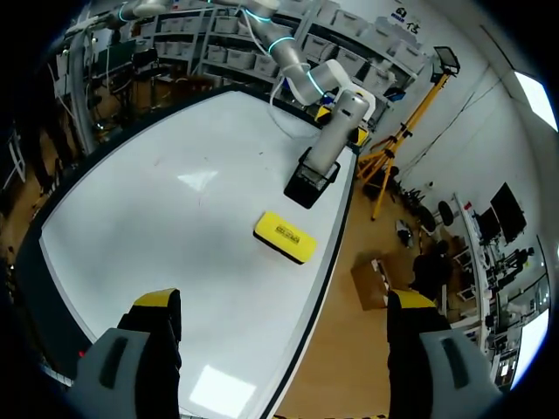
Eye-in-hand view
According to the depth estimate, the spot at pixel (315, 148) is 12.5 inches from the camera.
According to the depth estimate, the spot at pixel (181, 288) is 9.2 inches from the camera.
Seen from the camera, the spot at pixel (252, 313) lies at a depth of 9.9 inches.
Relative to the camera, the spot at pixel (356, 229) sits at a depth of 62.1 inches.
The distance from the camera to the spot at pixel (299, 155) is 20.2 inches.
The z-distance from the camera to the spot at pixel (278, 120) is 23.4 inches.
